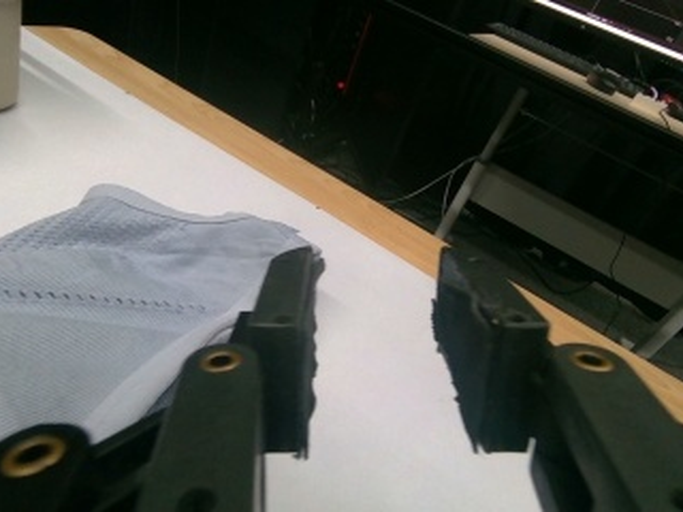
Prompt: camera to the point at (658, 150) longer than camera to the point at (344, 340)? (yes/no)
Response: yes

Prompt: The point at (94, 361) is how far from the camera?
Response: 13.2cm

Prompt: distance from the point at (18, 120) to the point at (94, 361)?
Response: 25.7cm

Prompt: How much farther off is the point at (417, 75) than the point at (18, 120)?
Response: 122.0cm

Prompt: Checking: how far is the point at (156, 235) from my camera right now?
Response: 21.4cm

